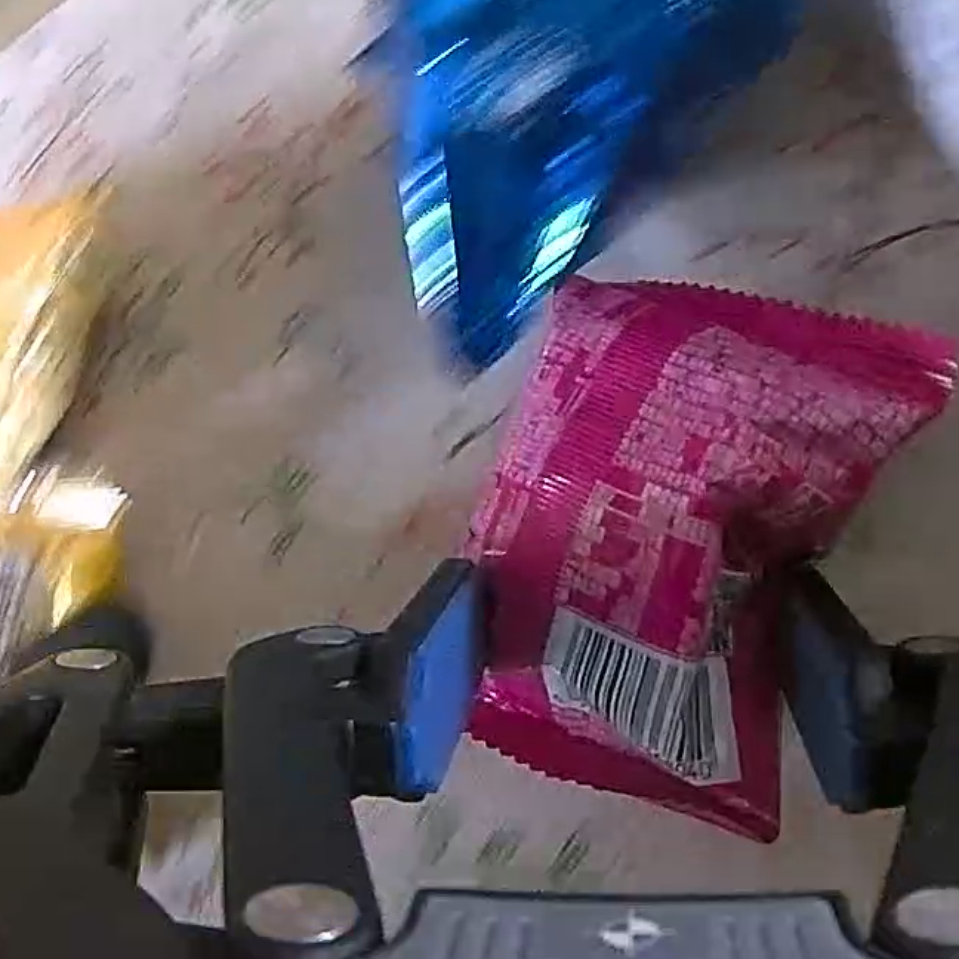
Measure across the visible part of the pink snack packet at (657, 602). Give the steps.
Physical span ≈ 6.5 cm
Endpoints: (591, 786), (767, 301)
Span in pixels = √((767 − 591)² + (786 − 301)²) = 516 px
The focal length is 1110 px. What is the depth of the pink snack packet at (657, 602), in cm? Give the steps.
Depth = focal length × physical span ÷ span in pixels = 1110 × 6.5 ÷ 516 = 14.0 cm
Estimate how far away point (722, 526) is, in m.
0.13
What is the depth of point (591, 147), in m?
0.17
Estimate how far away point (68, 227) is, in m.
0.22
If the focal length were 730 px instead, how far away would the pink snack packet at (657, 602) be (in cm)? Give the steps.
Depth = focal length × physical span ÷ span in pixels = 730 × 6.5 ÷ 516 = 9.2 cm
